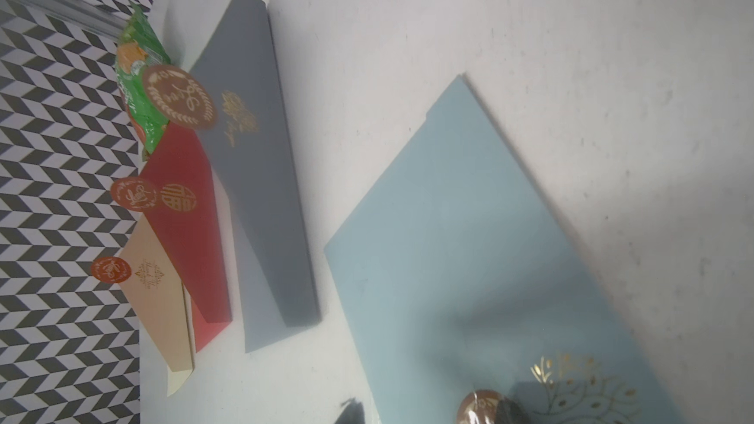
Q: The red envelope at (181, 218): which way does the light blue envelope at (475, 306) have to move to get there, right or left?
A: Left
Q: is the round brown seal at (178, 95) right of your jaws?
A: No
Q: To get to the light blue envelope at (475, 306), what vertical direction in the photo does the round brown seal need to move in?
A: Down
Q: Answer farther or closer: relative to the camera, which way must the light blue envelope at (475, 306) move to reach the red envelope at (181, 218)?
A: Farther
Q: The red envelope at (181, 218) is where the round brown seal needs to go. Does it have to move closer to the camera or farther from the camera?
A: Farther
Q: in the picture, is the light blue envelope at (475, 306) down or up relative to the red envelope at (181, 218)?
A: Down
